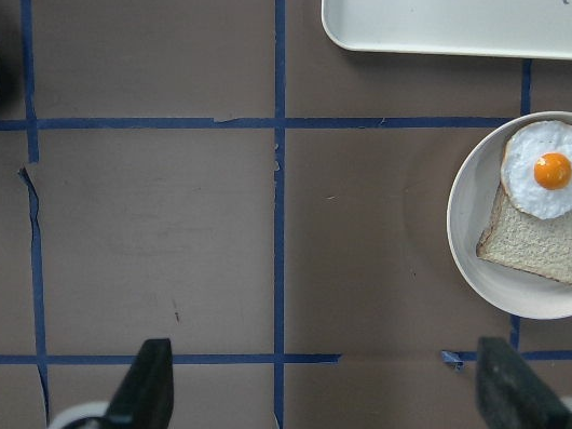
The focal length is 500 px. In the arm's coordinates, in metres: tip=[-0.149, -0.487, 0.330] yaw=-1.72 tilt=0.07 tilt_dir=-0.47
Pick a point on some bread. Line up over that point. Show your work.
Bread: pixel (555, 250)
Spot straight below the gripper: (289, 214)
Gap right in the picture ≈ 0.255 m
Gap up in the picture ≈ -0.040 m
Picture right, in the arm's axes = (cos(yaw), sin(yaw)) = (cos(-1.72), sin(-1.72)) = (-0.149, -0.989)
Picture up, in the arm's axes = (-sin(yaw), cos(yaw)) = (0.989, -0.149)
Move = gap right · picture right + gap up · picture up = 0.255 · (-0.149, -0.989) + (-0.040) · (0.989, -0.149) = (-0.078, -0.246) m
Goal = tip + move = (-0.149, -0.487) + (-0.078, -0.246) = (-0.227, -0.733) m
Length of the move = √((-0.078)² + (-0.246)²) = 0.258 m
Lined up before the move (within 0.02 m)? 0.258 ≥ 0.02, so no
